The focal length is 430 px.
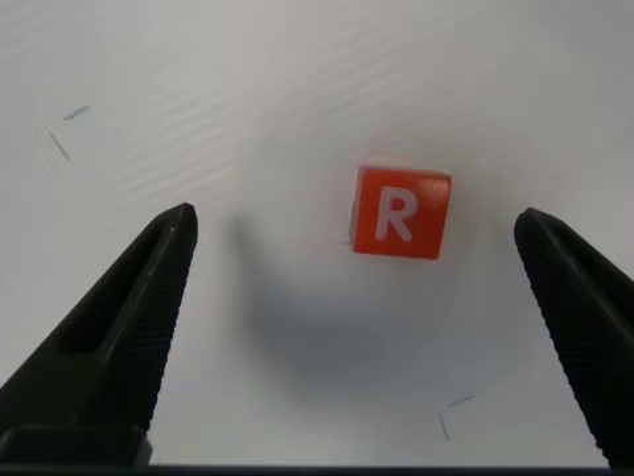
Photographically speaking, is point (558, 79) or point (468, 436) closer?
point (558, 79)

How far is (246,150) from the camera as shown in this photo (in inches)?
5.96

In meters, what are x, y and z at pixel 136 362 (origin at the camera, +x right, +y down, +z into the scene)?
(-0.035, 0.025, 0.084)

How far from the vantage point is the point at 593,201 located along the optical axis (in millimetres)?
157

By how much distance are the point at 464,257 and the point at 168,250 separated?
110mm

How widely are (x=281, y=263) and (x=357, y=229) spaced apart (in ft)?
0.12

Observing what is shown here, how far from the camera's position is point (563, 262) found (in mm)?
99

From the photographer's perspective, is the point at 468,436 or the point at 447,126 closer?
the point at 447,126

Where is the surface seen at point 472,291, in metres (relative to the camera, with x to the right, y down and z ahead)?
(0.060, 0.021, 0.166)

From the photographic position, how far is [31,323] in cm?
16.7

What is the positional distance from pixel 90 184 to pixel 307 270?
8.5 centimetres

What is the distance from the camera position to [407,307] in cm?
16.7

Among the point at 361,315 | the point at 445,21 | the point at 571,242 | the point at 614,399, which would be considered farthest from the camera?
the point at 361,315

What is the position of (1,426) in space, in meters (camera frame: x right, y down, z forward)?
(-0.047, 0.028, 0.063)

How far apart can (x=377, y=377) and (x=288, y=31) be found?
0.441 ft

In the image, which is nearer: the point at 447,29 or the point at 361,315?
the point at 447,29

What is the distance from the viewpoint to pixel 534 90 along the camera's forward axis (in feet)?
0.48

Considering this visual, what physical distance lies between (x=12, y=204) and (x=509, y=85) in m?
0.18

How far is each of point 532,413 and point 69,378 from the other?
0.590 feet

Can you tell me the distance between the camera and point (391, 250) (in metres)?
0.14

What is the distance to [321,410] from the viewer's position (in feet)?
0.58

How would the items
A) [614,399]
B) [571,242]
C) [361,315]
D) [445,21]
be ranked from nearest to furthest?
1. [614,399]
2. [571,242]
3. [445,21]
4. [361,315]

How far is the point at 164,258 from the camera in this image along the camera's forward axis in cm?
9.9
